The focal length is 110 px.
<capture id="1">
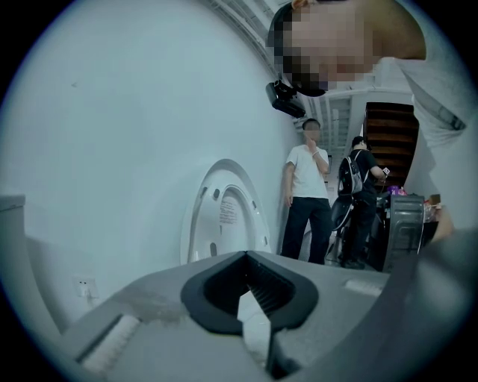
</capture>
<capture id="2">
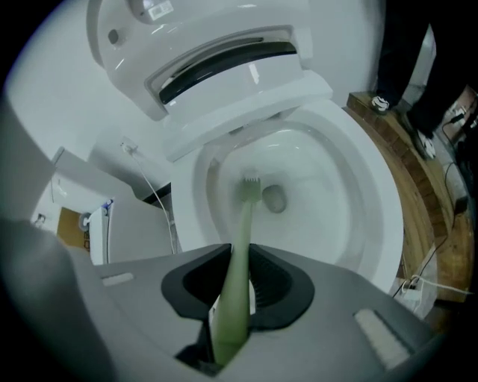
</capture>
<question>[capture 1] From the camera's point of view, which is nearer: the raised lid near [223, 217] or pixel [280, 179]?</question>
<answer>the raised lid near [223, 217]</answer>
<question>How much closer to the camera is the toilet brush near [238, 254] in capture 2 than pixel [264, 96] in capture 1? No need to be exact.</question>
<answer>825 mm</answer>
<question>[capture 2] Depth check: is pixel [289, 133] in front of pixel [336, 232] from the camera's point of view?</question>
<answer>no</answer>
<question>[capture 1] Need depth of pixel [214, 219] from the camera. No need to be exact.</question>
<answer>approximately 320 mm</answer>
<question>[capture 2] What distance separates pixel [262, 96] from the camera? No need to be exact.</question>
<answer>approximately 178 mm</answer>
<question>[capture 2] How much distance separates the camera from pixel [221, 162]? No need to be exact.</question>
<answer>approximately 306 mm</answer>
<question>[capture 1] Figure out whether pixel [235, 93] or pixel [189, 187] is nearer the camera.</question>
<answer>pixel [189, 187]</answer>
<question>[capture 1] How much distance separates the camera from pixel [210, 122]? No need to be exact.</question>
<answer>approximately 471 mm</answer>
